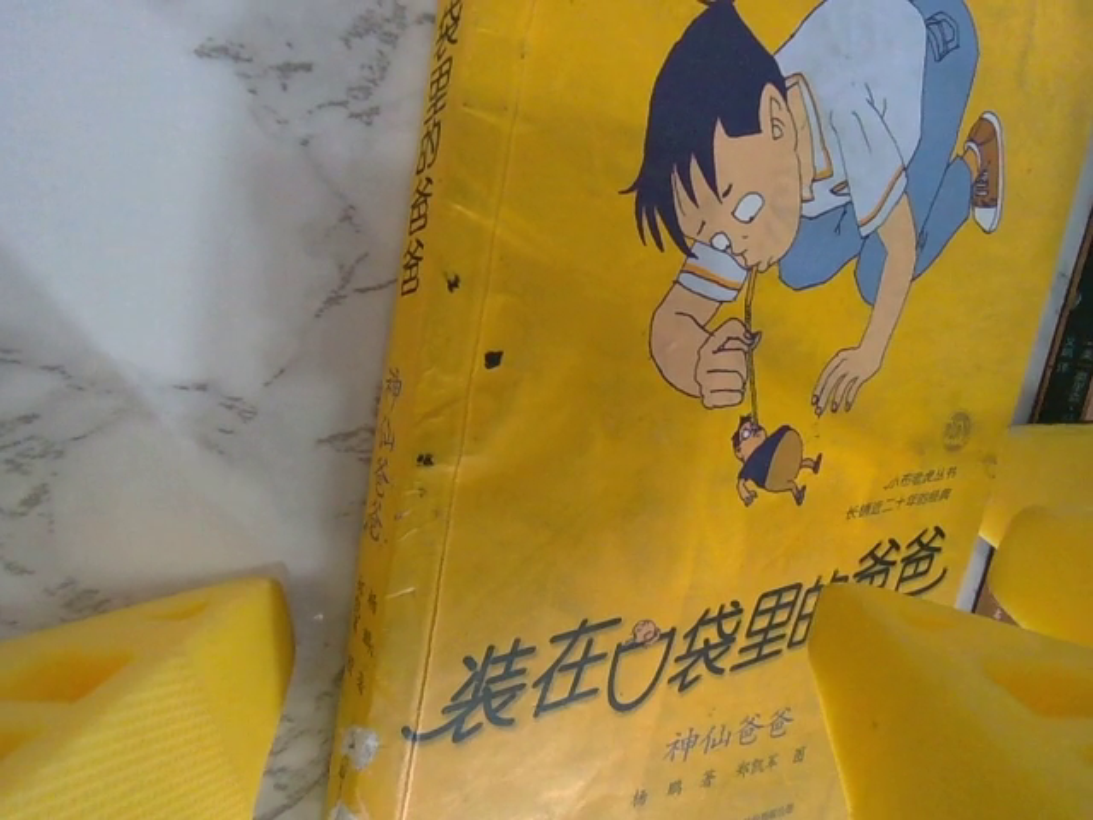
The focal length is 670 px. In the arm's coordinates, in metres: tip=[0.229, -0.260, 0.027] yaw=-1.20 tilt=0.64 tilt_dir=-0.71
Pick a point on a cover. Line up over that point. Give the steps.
Cover: at (683, 342)
Where the gripper would land: (535, 603)
Offset right in the image: about 0.026 m
Offset up in the image: about 0.037 m
Image right, in the arm's axes = (cos(yaw), sin(yaw)) = (cos(-1.20), sin(-1.20)) = (0.362, -0.932)
Image up, in the arm's axes = (-sin(yaw), cos(yaw)) = (0.932, 0.362)
Move = offset right * image right + offset up * image up = 0.026 * (0.362, -0.932) + 0.037 * (0.932, 0.362) = (0.044, -0.011) m
New position = tip + move = (0.229, -0.260) + (0.044, -0.011) = (0.273, -0.271) m
Length of the move = sqrt(0.044^2 + (-0.011)^2) = 0.045 m
Lined up before moving (within 0.02 m)? 0.045 >= 0.02, so no
